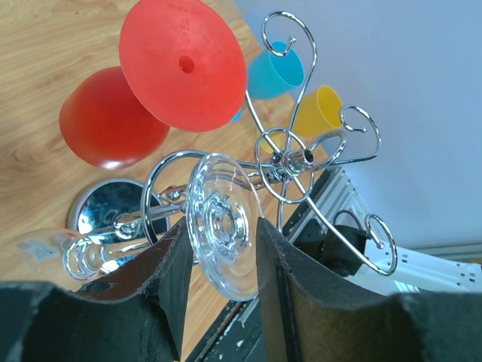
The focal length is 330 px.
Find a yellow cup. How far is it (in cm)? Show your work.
Position in the image: (318, 121)
Edge pixels: (298, 110), (339, 111)
Span in pixels = √((339 - 298)² + (111 - 110)²) = 41 px
Actual span ≈ 8.0 cm
Distance from the camera = focal length · actual span / span in pixels = 330 · 8.0 / 41 = 64.4 cm
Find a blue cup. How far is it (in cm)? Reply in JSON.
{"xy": [276, 73], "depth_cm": 52.9}
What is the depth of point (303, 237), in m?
0.703
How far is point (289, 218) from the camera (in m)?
0.708
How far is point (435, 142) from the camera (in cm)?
71.3
